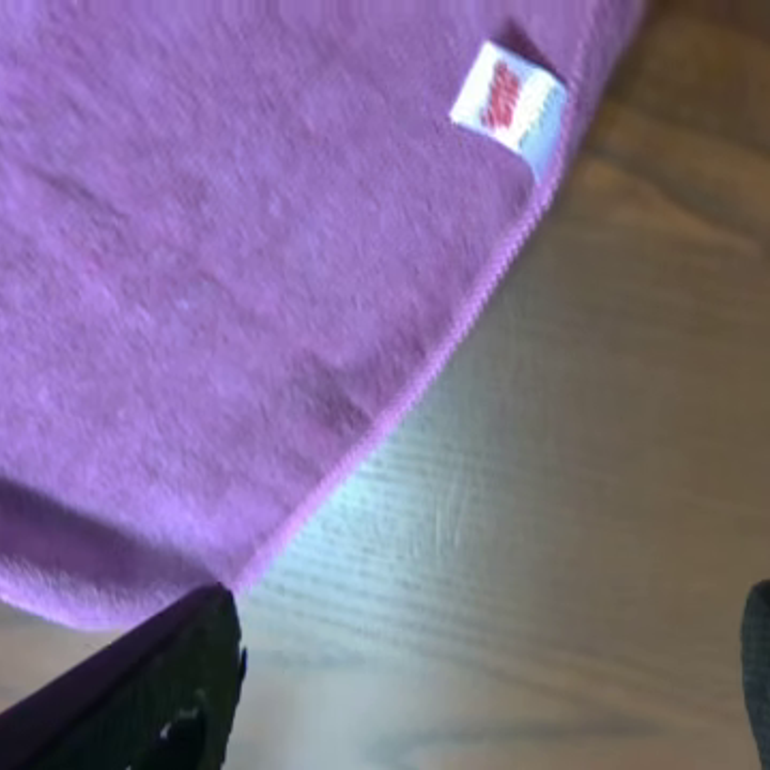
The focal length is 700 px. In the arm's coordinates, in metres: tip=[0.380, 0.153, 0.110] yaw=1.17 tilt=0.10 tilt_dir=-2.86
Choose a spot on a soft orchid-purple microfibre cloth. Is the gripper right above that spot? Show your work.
Soft orchid-purple microfibre cloth: at (167, 225)
Spot straight below the gripper: (508, 357)
Error right in the picture ≈ -0.099 m
Error up in the picture ≈ 0.038 m
Picture right, in the arm's axes = (cos(yaw), sin(yaw)) = (cos(1.17), sin(1.17)) = (0.390, 0.921)
Picture up, in the arm's axes = (-sin(yaw), cos(yaw)) = (-0.921, 0.390)
Move = error right · picture right + error up · picture up = -0.099 · (0.390, 0.921) + 0.038 · (-0.921, 0.390) = (-0.074, -0.076) m
New position = tip + move = (0.380, 0.153) + (-0.074, -0.076) = (0.306, 0.077) m
Distance to move = √((-0.074)² + (-0.076)²) = 0.106 m
Lined up (within 0.02 m)? 0.106 ≥ 0.02, so no
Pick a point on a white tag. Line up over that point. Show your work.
White tag: at (514, 97)
Spot straight below the gripper: (508, 357)
Error right in the picture ≈ 0.000 m
Error up in the picture ≈ 0.073 m
Picture right, in the arm's axes = (cos(yaw), sin(yaw)) = (cos(1.17), sin(1.17)) = (0.390, 0.921)
Picture up, in the arm's axes = (-sin(yaw), cos(yaw)) = (-0.921, 0.390)
Move = error right · picture right + error up · picture up = 0.000 · (0.390, 0.921) + 0.073 · (-0.921, 0.390) = (-0.067, 0.028) m
New position = tip + move = (0.380, 0.153) + (-0.067, 0.028) = (0.313, 0.181) m
Distance to move = √((-0.067)² + 0.028²) = 0.073 m
Lined up to begin with (within 0.02 m)? 0.073 ≥ 0.02, so no
